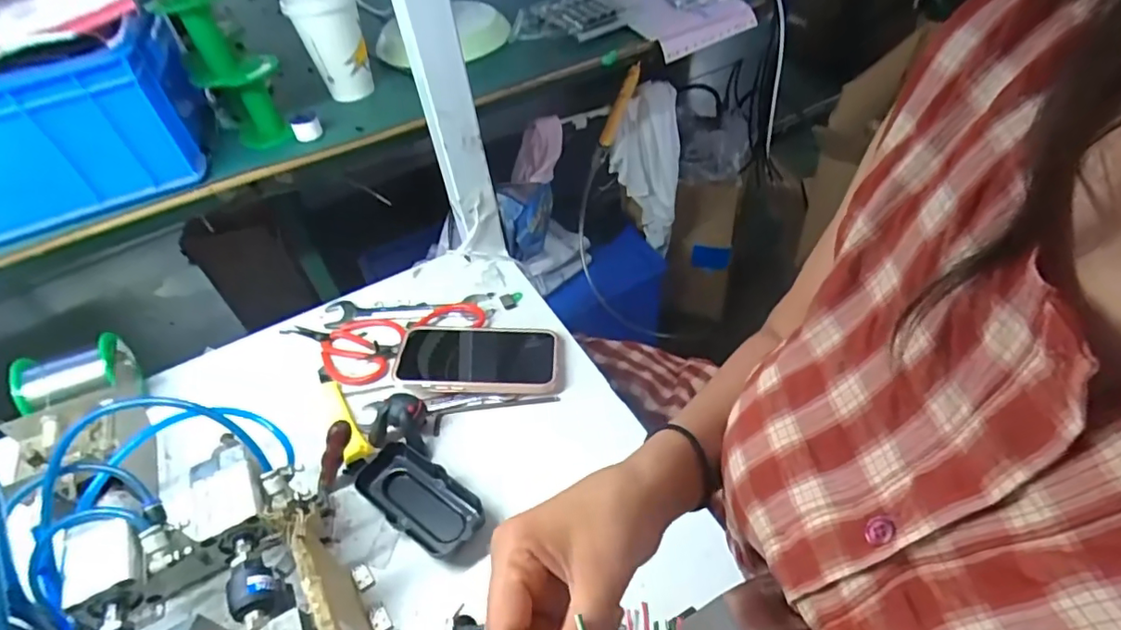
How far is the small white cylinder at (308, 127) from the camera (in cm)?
60.7
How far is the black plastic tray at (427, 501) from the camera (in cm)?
45.5
